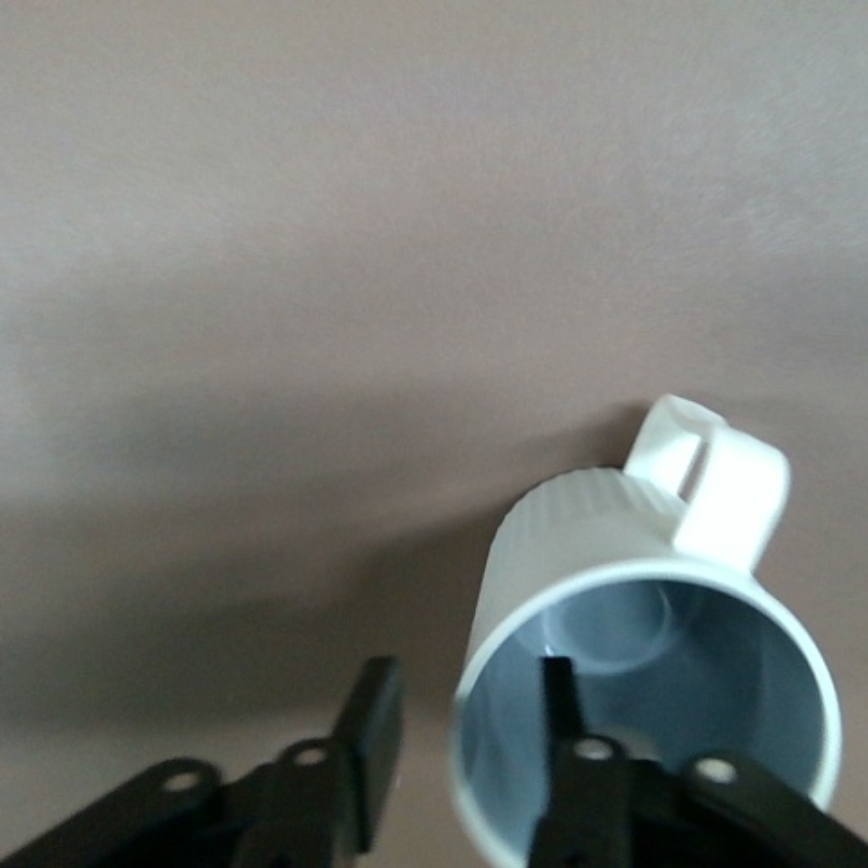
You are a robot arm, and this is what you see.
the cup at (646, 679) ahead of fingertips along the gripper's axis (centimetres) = 4.8
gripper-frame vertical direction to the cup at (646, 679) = down
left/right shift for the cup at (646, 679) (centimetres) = right: 5.1
